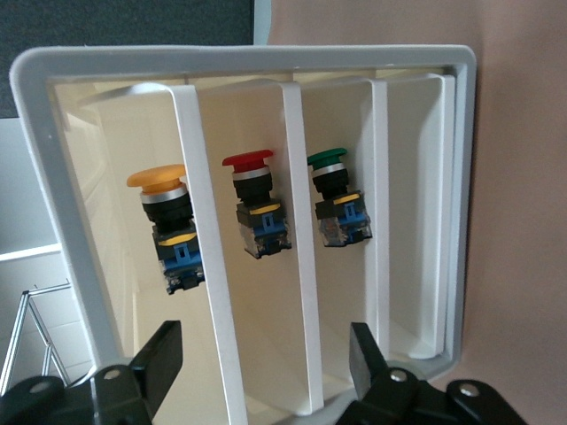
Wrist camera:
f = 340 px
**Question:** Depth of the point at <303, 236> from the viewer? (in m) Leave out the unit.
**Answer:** 0.233

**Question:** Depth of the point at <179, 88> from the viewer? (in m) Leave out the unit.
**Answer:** 0.166

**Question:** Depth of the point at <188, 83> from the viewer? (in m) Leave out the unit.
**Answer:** 0.183

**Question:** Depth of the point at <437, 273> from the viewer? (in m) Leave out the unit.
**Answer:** 0.299

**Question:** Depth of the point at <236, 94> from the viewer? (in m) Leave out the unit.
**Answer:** 0.224

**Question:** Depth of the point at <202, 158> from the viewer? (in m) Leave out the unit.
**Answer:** 0.175

